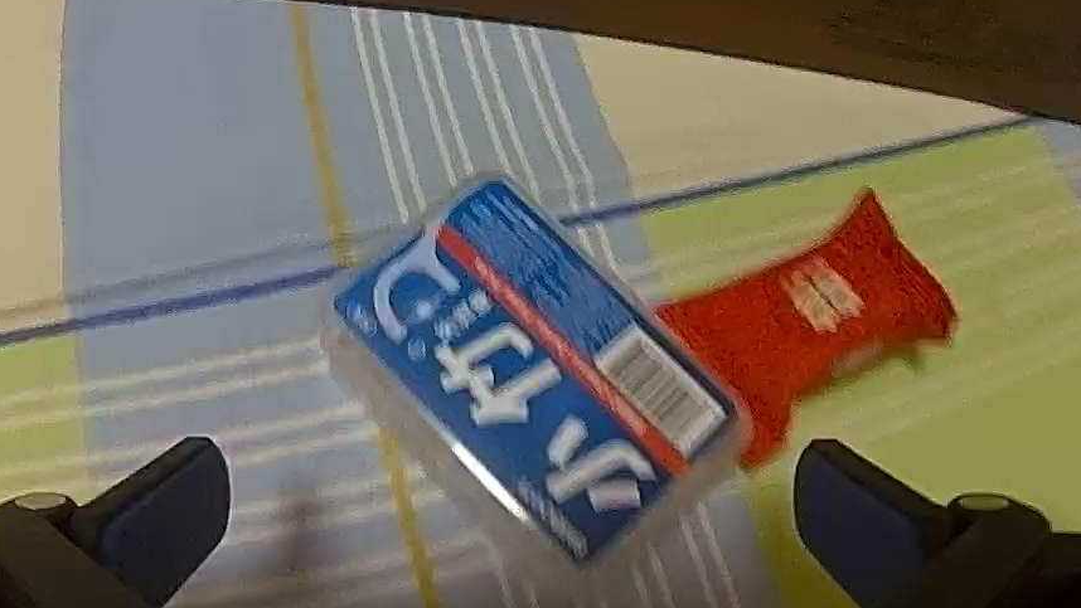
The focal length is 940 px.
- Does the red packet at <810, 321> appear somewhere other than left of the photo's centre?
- yes
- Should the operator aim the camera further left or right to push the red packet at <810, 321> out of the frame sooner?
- left
